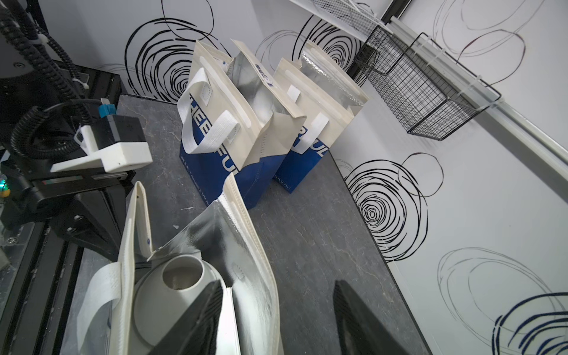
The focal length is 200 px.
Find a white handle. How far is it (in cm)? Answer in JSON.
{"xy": [308, 138], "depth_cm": 44.9}
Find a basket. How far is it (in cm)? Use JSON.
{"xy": [379, 61], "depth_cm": 63.6}
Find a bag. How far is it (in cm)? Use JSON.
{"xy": [243, 120], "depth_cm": 28.5}
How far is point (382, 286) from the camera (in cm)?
55.1
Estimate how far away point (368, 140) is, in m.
0.72
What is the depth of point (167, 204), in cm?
42.4
